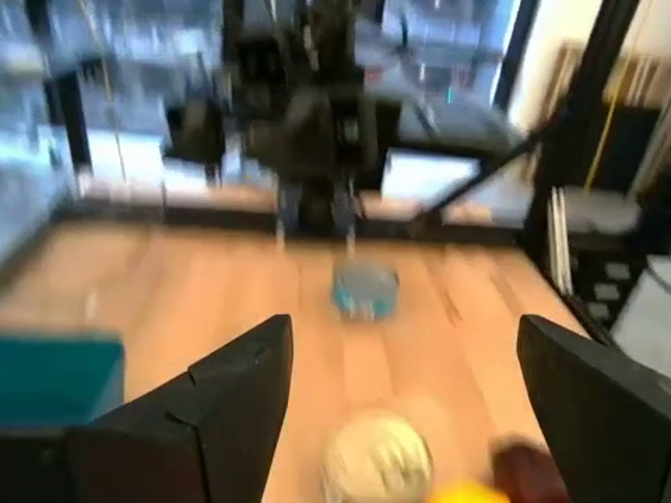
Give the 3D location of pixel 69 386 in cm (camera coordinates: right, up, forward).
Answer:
(-24.1, -12.2, 41.9)

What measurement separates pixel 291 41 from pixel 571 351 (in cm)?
40.7

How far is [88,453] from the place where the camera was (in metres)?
0.04

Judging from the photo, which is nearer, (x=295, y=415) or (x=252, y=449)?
(x=252, y=449)

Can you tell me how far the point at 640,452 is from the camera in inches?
2.45

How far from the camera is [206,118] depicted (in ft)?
1.37

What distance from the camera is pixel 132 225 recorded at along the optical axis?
2.297 feet

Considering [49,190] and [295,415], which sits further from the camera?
[49,190]

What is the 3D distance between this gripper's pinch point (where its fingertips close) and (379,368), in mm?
406

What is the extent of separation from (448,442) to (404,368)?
0.326ft

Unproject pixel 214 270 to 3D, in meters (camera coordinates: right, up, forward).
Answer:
(-0.164, -0.026, 0.625)

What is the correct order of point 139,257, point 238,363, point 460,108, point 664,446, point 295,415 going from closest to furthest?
point 664,446 < point 238,363 < point 295,415 < point 139,257 < point 460,108

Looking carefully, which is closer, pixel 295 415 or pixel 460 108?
pixel 295 415

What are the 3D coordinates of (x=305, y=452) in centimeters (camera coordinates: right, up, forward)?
(-2.6, -17.8, 40.0)

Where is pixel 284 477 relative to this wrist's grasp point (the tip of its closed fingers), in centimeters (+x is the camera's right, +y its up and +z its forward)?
(-5.8, -16.9, 26.9)

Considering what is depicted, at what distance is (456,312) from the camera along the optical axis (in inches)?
23.84

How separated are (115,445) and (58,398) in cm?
45.3

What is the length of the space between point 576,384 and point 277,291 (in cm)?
53.8

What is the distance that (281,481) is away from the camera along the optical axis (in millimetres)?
375

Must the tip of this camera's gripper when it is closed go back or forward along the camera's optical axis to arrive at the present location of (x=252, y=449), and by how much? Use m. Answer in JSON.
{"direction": "back", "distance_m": 0.029}

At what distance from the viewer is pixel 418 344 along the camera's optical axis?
0.54 metres

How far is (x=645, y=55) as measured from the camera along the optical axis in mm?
3290

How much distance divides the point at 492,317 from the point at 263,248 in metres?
0.35

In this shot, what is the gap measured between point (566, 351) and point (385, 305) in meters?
0.49

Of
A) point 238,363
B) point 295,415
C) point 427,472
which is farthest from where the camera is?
point 295,415

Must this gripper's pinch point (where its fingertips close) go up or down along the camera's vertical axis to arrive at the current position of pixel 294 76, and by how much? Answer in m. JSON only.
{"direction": "up", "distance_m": 0.182}

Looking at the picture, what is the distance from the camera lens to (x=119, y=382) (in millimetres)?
400
